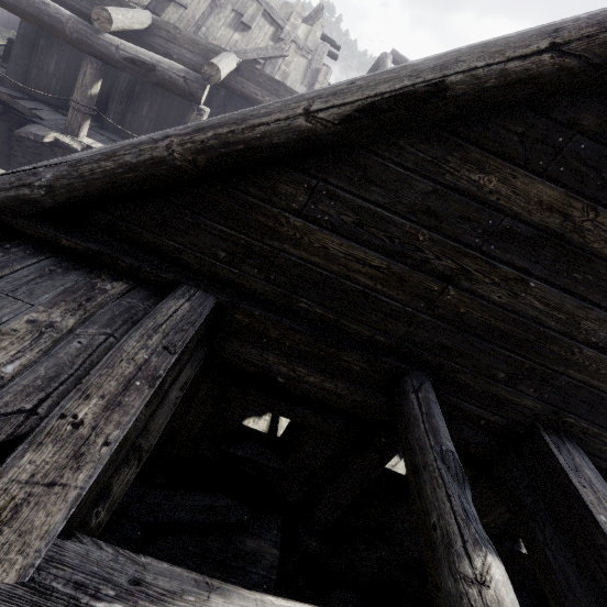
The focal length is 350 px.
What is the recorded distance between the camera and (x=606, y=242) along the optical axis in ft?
9.62

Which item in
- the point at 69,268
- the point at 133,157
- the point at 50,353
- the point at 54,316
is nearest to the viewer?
the point at 50,353

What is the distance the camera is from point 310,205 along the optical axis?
120 inches

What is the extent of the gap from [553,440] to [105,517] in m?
3.94

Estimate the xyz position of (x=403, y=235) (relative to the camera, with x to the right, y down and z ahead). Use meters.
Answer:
(0.87, -0.60, 3.08)

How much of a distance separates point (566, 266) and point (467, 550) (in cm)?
240

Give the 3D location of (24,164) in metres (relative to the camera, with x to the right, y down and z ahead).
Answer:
(-7.90, -3.96, 9.78)

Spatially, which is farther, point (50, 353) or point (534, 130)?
point (534, 130)

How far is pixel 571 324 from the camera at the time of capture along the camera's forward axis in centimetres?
326

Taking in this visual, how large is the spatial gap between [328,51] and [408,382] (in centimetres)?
1299

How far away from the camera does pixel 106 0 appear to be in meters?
8.49

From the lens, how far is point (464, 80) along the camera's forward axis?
235 cm

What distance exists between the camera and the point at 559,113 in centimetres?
259

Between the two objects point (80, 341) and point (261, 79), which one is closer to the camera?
point (80, 341)

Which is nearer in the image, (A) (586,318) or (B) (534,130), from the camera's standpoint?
(B) (534,130)

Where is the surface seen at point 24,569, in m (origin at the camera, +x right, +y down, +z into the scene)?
(-1.03, 0.98, 1.30)

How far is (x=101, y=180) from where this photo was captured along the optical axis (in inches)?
113

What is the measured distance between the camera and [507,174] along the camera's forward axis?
2794 mm

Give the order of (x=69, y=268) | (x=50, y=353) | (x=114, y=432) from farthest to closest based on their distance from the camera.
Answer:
(x=69, y=268) > (x=50, y=353) > (x=114, y=432)

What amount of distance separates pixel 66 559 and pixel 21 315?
69.9 inches

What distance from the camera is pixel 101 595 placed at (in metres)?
1.32

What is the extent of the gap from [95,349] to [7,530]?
1.19 meters

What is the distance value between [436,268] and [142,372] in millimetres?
2521
